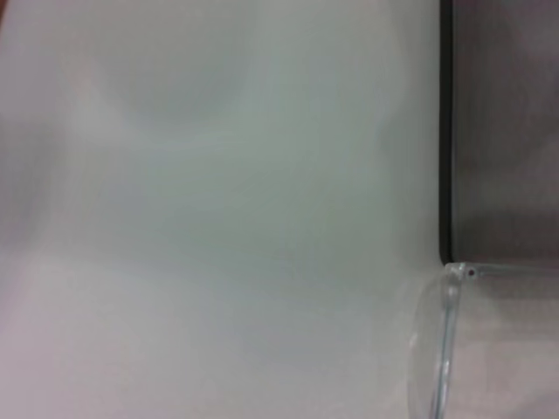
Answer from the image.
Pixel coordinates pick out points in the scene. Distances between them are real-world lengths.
dist point column 17, row 256 to point column 406, row 136	19.9 cm
distance point column 87, row 115 to point column 275, row 16	10.8 cm
Distance (point column 245, row 285, point column 98, row 117)	11.1 cm
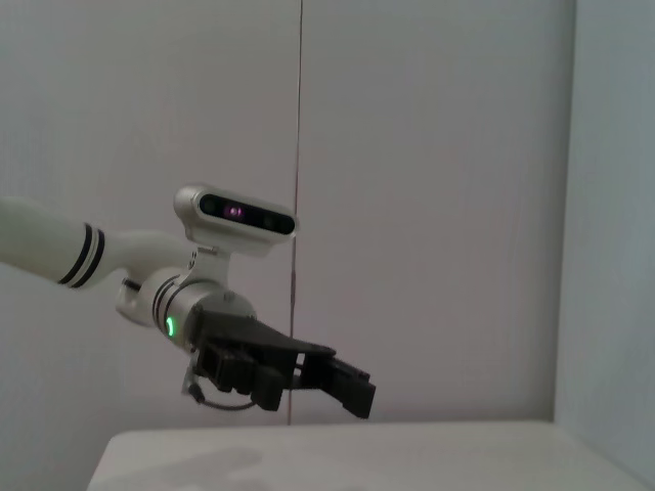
dist point column 167, row 386 to point column 403, row 324	35.8 cm
distance point column 478, row 248 to point column 259, row 172	35.8 cm
Distance (point column 308, row 33, point column 341, row 208)	25.1 cm
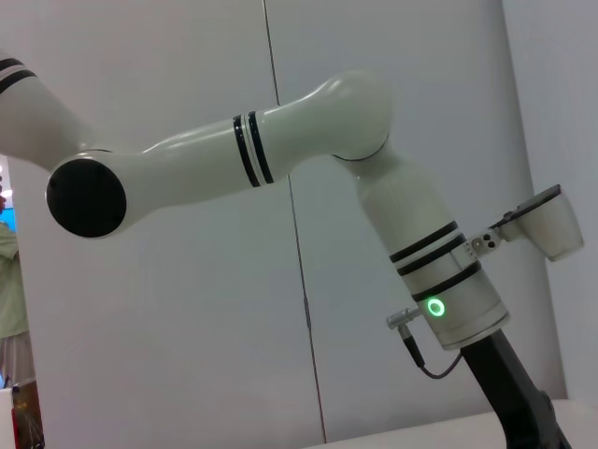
dist point column 149, row 56 to point column 158, row 125	10.1 cm
distance point column 517, row 264 to point column 226, row 113	51.5 cm
Distance (point column 177, row 211, point column 584, row 66)	60.5 cm
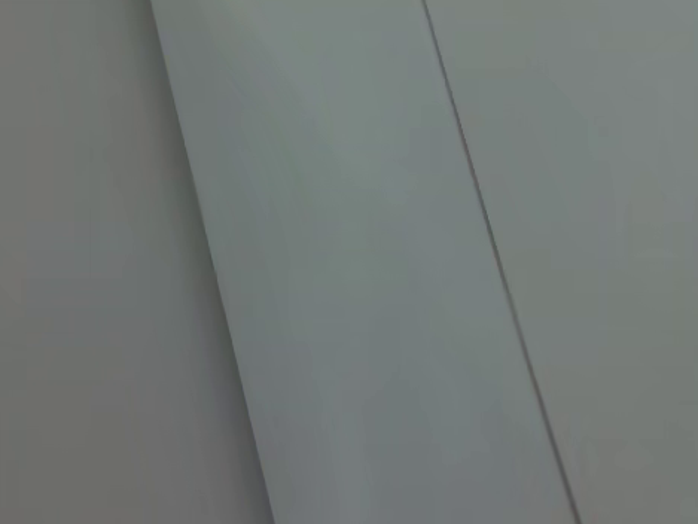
dist point column 674, row 225 to point column 683, row 404	8.9 cm
distance point column 149, row 158 to point column 509, row 6	38.5 cm
Distance (point column 616, row 410, point column 301, row 81)	33.5 cm
